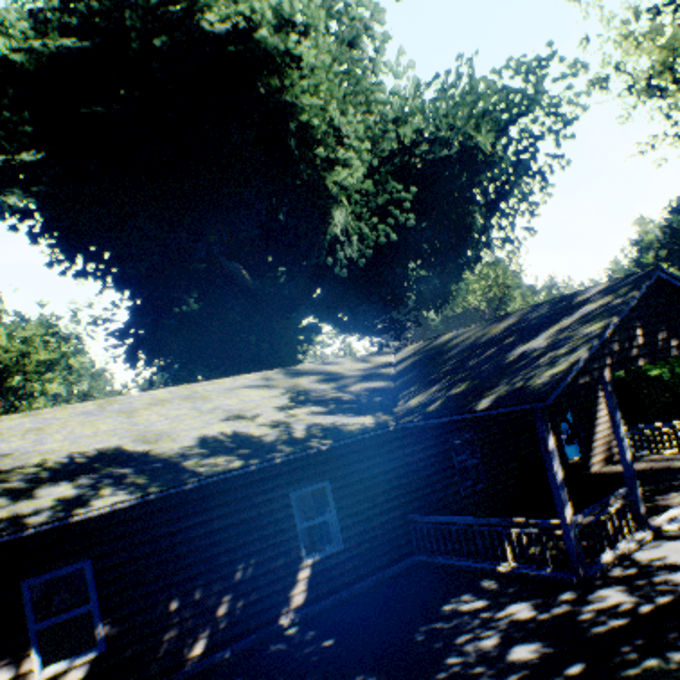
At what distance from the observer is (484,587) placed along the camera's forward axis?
1160cm

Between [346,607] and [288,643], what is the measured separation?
5.24ft

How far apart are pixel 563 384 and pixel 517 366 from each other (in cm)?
194

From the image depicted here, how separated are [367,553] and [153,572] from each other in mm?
4836

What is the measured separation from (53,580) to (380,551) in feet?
37.4

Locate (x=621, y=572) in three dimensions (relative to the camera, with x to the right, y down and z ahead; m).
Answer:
(5.38, 4.44, 10.40)

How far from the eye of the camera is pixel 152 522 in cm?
1151

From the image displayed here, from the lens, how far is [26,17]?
62.9 ft

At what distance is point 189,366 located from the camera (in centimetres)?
2930

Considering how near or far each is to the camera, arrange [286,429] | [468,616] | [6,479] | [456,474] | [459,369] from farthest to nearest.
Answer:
[456,474] > [459,369] > [286,429] > [6,479] > [468,616]

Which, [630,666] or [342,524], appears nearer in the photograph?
[630,666]

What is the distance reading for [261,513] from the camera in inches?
498

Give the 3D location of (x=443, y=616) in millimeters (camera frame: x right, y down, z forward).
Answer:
(2009, 5219, 10770)

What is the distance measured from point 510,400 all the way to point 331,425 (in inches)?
174

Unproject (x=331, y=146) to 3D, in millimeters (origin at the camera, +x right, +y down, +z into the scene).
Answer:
(-163, -6841, 20488)

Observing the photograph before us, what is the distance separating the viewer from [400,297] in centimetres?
2575

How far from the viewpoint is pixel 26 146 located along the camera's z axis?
2146cm

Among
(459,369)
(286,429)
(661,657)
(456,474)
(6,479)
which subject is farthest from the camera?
(456,474)

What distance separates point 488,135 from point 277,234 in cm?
1184

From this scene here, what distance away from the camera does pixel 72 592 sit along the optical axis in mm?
19476

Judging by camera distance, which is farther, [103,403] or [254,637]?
[103,403]

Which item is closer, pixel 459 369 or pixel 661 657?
pixel 661 657

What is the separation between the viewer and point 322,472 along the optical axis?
1359cm
